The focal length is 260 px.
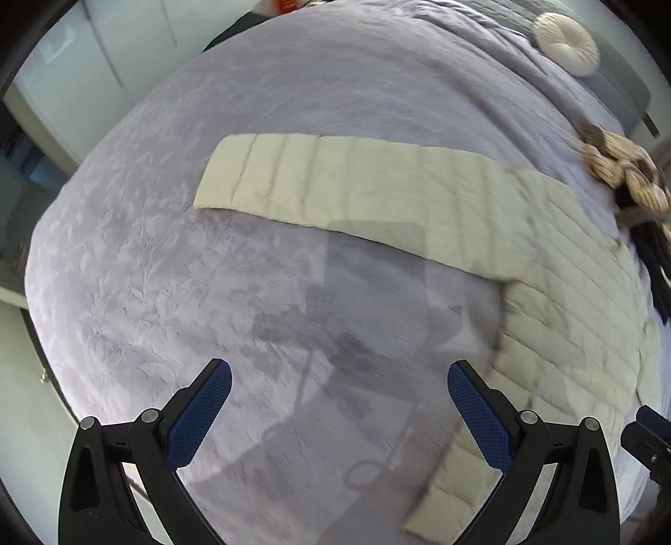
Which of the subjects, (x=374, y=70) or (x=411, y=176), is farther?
(x=374, y=70)

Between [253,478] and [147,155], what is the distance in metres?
0.429

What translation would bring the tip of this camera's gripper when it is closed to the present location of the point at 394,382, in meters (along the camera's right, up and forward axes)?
(0.049, -0.050, 0.078)

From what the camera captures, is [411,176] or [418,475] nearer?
[418,475]

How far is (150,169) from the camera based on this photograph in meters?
0.263

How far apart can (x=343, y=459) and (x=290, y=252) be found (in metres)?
0.195

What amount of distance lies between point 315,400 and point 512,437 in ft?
0.533

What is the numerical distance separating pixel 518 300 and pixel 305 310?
8.52 inches

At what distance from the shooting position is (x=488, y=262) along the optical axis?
0.237 meters

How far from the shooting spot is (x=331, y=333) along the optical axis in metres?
0.220

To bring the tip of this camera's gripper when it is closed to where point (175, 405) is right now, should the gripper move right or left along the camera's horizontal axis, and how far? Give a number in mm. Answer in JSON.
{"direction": "left", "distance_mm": 57}

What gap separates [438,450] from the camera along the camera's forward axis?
189mm

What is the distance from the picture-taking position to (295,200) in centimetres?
24.2

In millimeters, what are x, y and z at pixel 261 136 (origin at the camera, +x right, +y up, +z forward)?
(-89, 173, 257)

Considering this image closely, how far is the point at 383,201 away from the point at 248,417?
0.771ft

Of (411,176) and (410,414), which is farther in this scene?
(411,176)

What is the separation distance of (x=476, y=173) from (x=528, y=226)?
0.087 metres

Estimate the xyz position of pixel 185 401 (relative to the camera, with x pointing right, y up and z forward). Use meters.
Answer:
(-0.055, -0.042, 0.074)

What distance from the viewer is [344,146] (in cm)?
25.5

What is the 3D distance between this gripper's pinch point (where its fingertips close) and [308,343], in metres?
0.089

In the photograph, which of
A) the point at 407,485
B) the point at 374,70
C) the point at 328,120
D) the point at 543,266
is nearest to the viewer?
the point at 407,485

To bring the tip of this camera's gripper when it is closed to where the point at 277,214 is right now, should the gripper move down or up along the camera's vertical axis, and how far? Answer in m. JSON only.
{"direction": "up", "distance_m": 0.104}

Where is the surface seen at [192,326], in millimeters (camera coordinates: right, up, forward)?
(-133, -38, 207)

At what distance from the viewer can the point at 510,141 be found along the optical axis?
0.331 meters

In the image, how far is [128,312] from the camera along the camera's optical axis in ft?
0.660

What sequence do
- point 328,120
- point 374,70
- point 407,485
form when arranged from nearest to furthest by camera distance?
point 407,485 → point 328,120 → point 374,70

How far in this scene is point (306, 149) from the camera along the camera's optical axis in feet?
0.823
